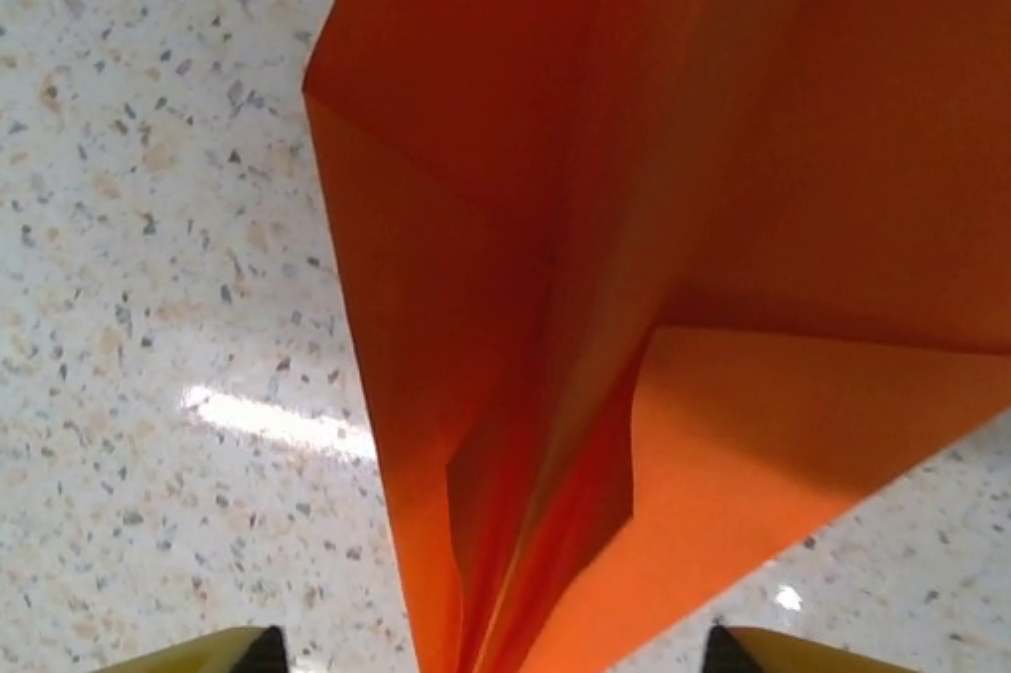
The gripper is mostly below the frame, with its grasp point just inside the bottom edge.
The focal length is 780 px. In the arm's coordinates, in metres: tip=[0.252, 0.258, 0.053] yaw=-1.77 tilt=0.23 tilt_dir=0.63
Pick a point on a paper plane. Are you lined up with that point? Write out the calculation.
Paper plane: at (640, 290)
Spot straight below the gripper: (537, 500)
Offset right in the picture ≈ 0.015 m
Offset up in the picture ≈ 0.042 m
Picture right, in the arm's axes = (cos(yaw), sin(yaw)) = (cos(-1.77), sin(-1.77)) = (-0.198, -0.980)
Picture up, in the arm's axes = (-sin(yaw), cos(yaw)) = (0.980, -0.198)
Move = offset right × picture right + offset up × picture up = 0.015 × (-0.198, -0.980) + 0.042 × (0.980, -0.198) = (0.038, -0.023) m
New position = tip + move = (0.252, 0.258) + (0.038, -0.023) = (0.290, 0.235) m
Length of the move = √(0.038² + (-0.023)²) = 0.044 m
Lined up (within 0.02 m)? 0.044 ≥ 0.02, so no
